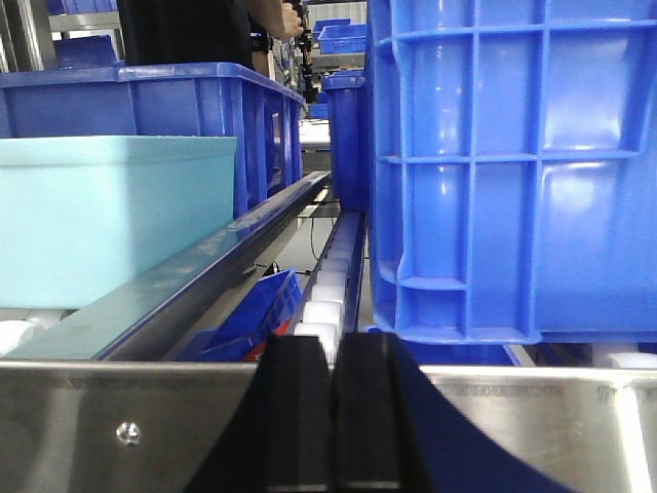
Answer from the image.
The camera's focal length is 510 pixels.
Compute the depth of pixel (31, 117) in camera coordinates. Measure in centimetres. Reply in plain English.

Pixel (31, 117) has a depth from the camera of 53.7 centimetres.

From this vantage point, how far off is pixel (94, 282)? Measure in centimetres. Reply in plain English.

In camera coordinates, pixel (94, 282) has a depth of 31.4 centimetres.

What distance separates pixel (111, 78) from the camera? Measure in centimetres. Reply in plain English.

The camera is separated from pixel (111, 78) by 50.4 centimetres.

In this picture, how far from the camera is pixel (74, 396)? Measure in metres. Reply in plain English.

Pixel (74, 396) lies at roughly 0.182 metres from the camera.

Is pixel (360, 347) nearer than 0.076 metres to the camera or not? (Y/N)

N.

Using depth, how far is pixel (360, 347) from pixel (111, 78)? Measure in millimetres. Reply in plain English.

The distance from pixel (360, 347) to pixel (111, 78) is 488 millimetres.

